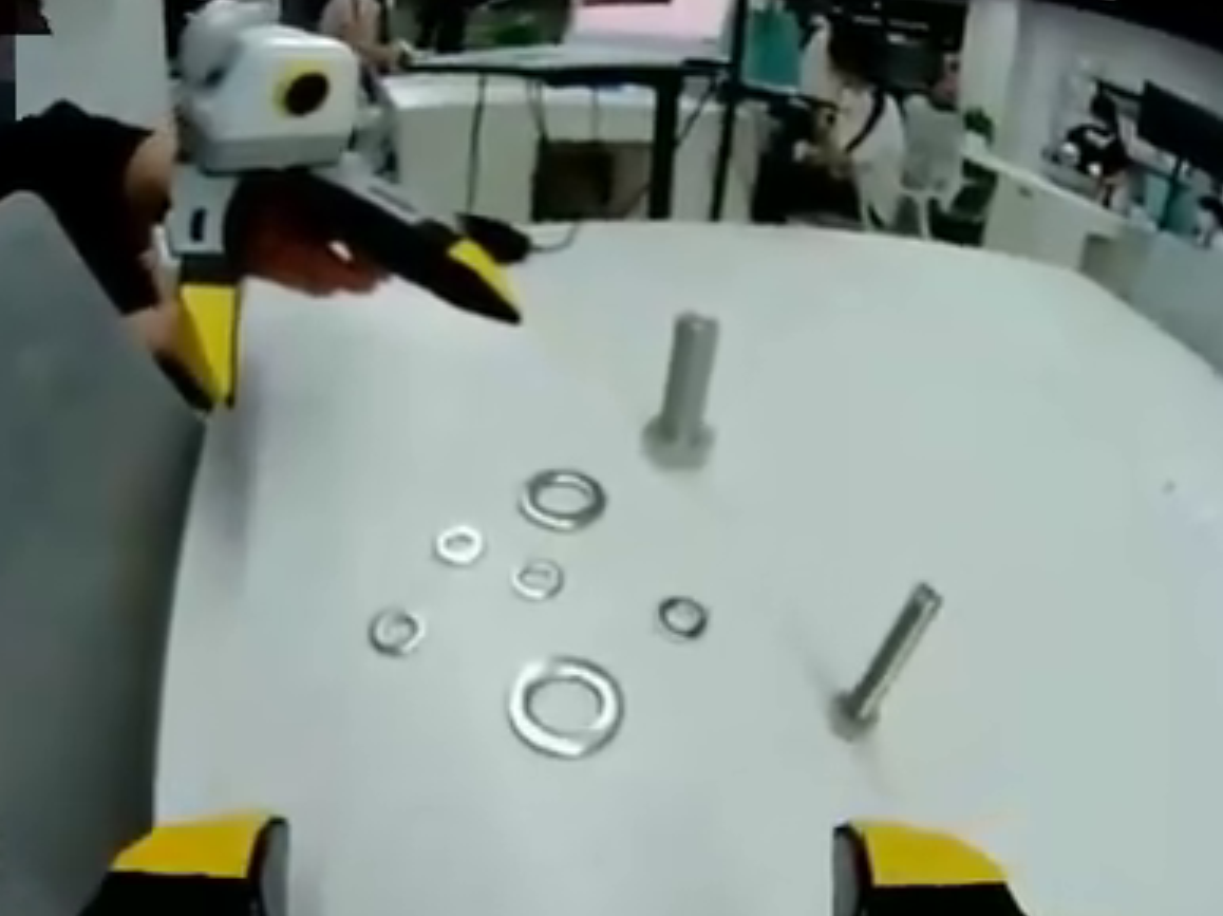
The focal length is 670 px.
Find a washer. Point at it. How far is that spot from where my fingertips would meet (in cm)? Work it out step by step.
Where the fingertips would meet: at (547, 846), depth ≈ 12.5 cm
Washer: at (552, 673), depth ≈ 21.5 cm
Ahead = object depth − fingertip depth = 21.5 − 12.5 = 9.0 cm
Right of the fingertips ≈ 0.4 cm
Down from the fingertips ≈ -1.8 cm
Distance = √(ahead² + right² + down²) = √(9.0² + 0.4² + (-1.8)²) = 9.2 cm
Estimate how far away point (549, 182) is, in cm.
192.3
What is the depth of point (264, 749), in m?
0.190
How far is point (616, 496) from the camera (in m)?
0.284
